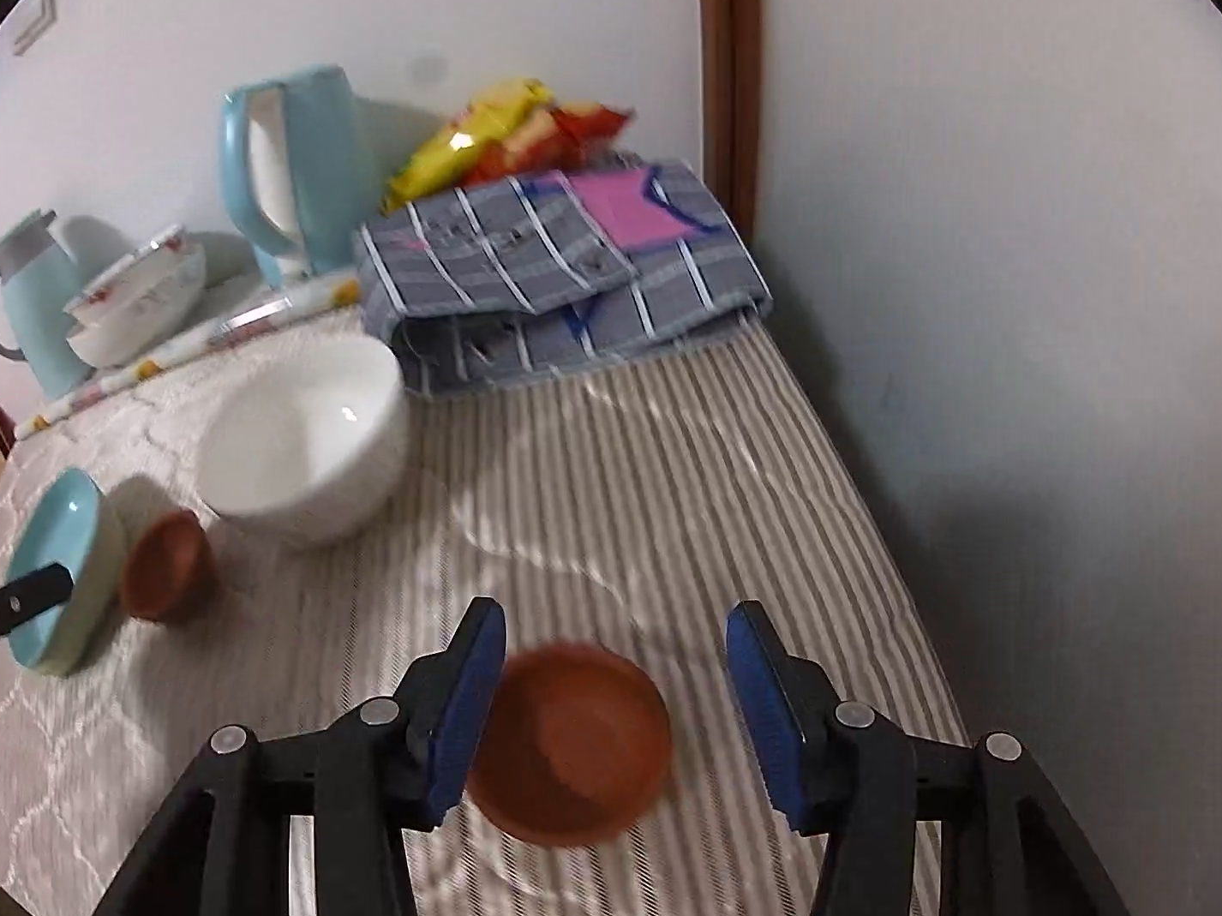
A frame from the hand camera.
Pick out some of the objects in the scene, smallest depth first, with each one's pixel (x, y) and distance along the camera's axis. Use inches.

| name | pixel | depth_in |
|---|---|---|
| brown bowl | [575, 747] | 6.6 |
| white bowl | [308, 450] | 10.6 |
| gray plaid cloth | [511, 280] | 12.7 |
| light blue pitcher | [299, 176] | 13.1 |
| red snack bag | [563, 137] | 13.9 |
| yellow snack bag | [496, 111] | 14.8 |

